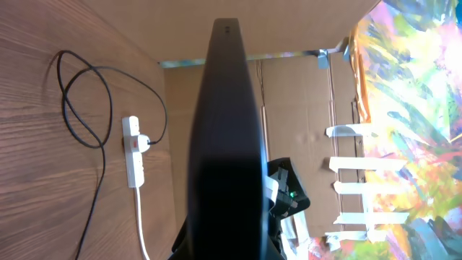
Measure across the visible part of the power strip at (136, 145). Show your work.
Actual size: about 20.7 cm
Opposite edges: (134, 116), (140, 185)
Apparent size = sqrt((140 - 134)^2 + (185 - 116)^2) = 69 px
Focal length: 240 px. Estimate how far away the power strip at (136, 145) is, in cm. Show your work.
Depth = focal length * actual size / apparent size = 240 * 20.7 / 69 = 72.0 cm
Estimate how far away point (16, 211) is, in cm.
34.6
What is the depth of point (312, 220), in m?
1.061
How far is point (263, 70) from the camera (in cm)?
106.4
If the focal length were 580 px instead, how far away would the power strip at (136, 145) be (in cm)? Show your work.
Depth = focal length * actual size / apparent size = 580 * 20.7 / 69 = 174.0 cm
